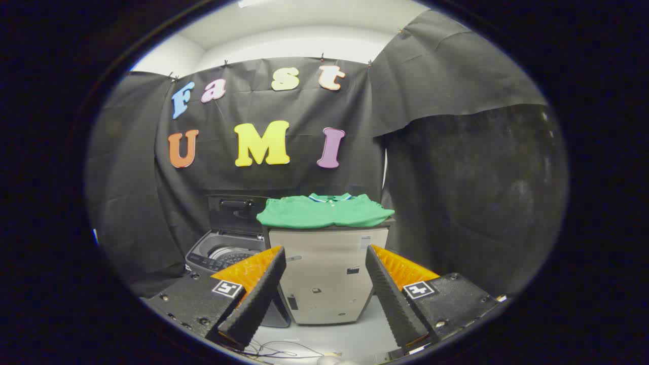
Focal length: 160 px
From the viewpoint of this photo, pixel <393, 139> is 91.7 cm away.
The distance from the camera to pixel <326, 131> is 100.4 cm.
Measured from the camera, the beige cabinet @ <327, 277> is 44.0 cm away.
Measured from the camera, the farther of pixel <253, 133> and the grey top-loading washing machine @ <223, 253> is pixel <253, 133>.
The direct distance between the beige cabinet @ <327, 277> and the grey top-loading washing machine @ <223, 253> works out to 50.5 cm.
